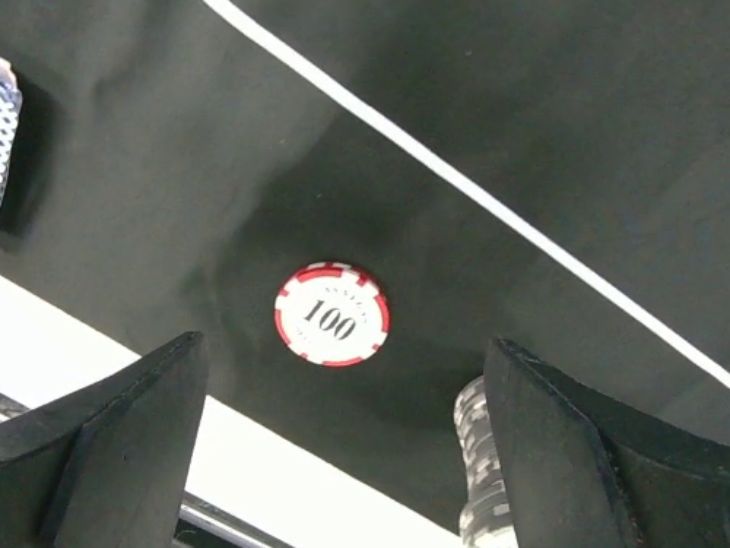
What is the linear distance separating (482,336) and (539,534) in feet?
0.344

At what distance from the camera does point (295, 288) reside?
20.0 centimetres

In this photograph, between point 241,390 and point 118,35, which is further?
point 241,390

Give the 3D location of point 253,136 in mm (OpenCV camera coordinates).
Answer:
(-35, -43, 179)

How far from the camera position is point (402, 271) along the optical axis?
19.8cm

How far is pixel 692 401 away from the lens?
21.5 centimetres

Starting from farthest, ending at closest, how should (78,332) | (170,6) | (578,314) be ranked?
(78,332), (578,314), (170,6)

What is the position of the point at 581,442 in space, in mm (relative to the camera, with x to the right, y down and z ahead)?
(33, 26, 88)

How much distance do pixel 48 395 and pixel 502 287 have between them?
0.192m

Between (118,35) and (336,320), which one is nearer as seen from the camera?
(118,35)

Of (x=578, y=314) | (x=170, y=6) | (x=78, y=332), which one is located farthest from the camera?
(x=78, y=332)

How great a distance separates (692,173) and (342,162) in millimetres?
107

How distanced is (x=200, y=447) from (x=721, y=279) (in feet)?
0.693

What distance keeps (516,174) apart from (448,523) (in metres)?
0.165

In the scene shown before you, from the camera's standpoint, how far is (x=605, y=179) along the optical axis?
0.177 meters

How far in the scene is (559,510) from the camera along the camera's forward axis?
9.7 centimetres

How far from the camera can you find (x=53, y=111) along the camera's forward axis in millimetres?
180

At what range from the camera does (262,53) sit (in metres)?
0.167

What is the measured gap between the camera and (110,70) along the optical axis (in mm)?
172

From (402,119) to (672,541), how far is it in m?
0.135

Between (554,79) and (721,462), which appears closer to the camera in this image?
(721,462)

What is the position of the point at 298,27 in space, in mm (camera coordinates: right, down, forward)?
(-19, -70, 162)

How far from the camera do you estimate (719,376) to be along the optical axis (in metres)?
0.208
